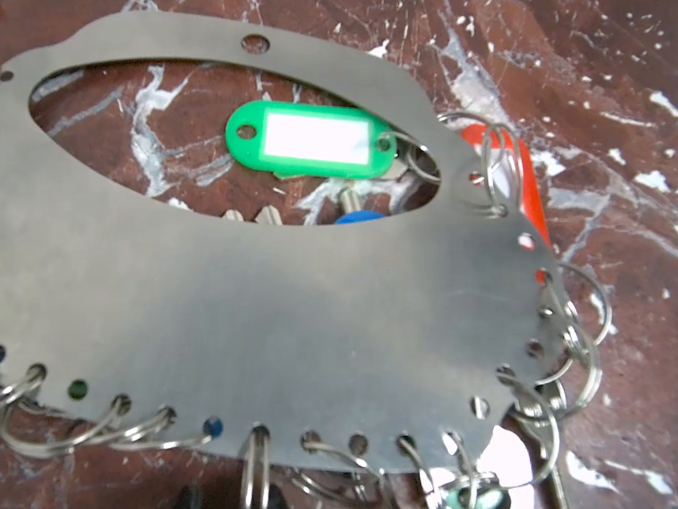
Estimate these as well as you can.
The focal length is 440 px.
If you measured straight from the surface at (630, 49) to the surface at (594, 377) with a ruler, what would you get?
approx. 0.107 metres
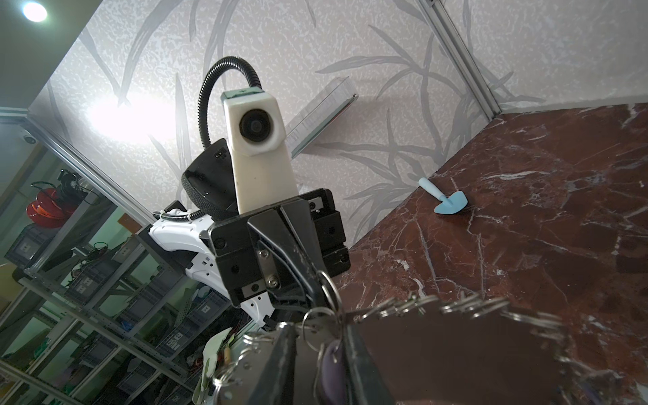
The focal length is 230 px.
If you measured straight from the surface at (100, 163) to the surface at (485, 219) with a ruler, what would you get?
approx. 1.045 metres
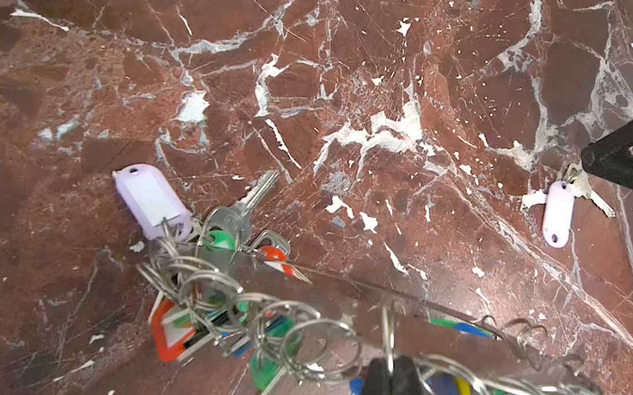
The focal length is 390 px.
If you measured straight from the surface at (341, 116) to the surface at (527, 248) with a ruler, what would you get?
approx. 0.159 metres
